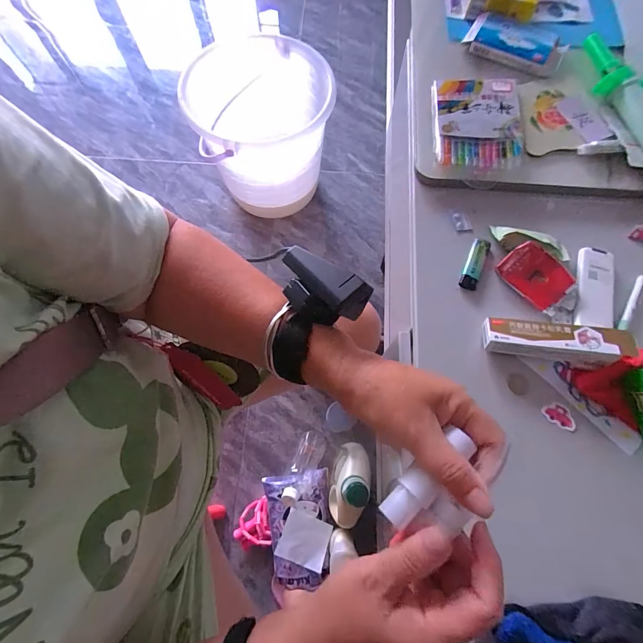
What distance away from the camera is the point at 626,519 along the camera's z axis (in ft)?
1.228

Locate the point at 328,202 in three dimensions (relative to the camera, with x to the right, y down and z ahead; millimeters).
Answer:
(18, -330, 940)

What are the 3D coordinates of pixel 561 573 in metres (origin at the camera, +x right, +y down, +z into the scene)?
(0.274, 0.287, 0.387)

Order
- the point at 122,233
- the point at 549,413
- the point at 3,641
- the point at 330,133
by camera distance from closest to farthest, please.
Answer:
the point at 3,641 → the point at 122,233 → the point at 549,413 → the point at 330,133

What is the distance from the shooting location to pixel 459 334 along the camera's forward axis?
0.435 metres

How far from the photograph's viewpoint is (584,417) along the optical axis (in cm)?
38.5

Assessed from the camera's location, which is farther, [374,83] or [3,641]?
[374,83]

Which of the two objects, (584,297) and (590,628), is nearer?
(590,628)

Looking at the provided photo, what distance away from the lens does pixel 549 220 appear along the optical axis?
465mm

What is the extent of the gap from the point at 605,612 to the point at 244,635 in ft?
1.073

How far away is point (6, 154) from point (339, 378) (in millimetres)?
214

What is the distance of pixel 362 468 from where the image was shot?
0.584m

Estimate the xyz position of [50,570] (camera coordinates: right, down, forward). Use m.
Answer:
(-0.144, 0.132, 0.181)

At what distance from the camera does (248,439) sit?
754mm

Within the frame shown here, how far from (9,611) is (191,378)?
0.685 feet

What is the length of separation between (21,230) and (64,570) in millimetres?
183

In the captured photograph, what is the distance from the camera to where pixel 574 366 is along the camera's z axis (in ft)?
1.293

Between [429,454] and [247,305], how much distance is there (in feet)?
0.521

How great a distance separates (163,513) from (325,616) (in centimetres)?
14.7

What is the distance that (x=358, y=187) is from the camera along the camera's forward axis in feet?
3.108

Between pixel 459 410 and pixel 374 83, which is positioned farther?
pixel 374 83

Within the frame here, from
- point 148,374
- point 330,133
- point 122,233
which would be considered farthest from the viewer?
point 330,133

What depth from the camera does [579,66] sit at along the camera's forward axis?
0.500 meters
